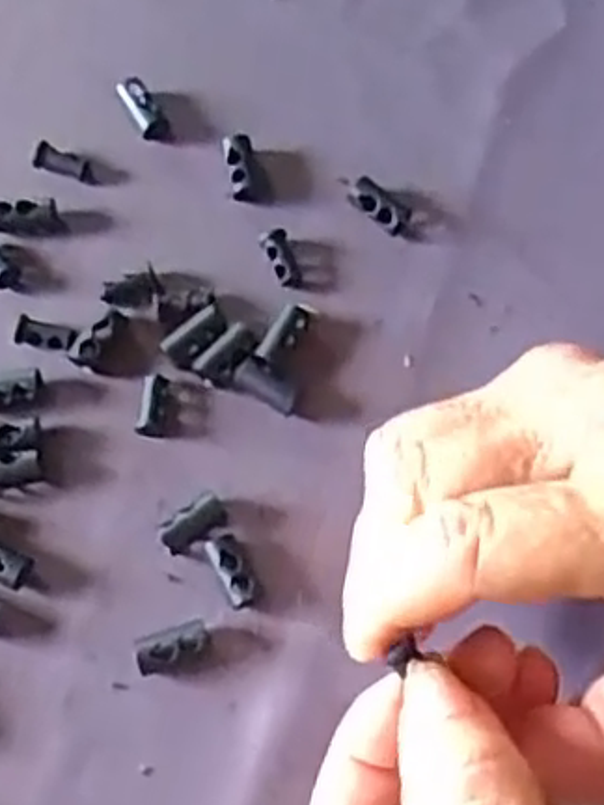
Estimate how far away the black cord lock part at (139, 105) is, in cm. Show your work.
Edges: (125, 78), (162, 140)
Actual size ≈ 2.1 cm
Apparent size = √((162 - 125)² + (140 - 78)²) = 72 px
Focal length ≈ 1110 px
Distance from the camera = focal length · actual size / apparent size = 1110 · 2.1 / 72 = 32.4 cm
